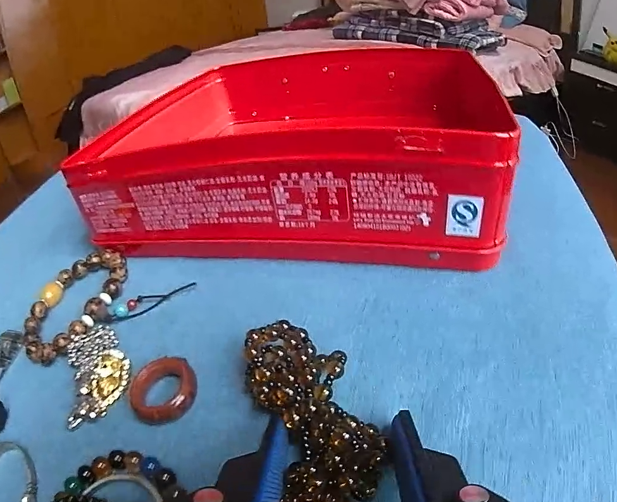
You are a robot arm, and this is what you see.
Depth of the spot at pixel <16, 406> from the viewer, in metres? 0.146 metres
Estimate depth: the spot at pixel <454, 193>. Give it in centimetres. 15.1 centimetres
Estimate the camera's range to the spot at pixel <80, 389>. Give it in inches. 5.7 inches
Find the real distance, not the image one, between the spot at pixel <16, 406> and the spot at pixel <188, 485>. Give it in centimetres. 11.6 centimetres
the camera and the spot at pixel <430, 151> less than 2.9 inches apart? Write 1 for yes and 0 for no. 0
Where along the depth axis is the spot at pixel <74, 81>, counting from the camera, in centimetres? 246.5 centimetres
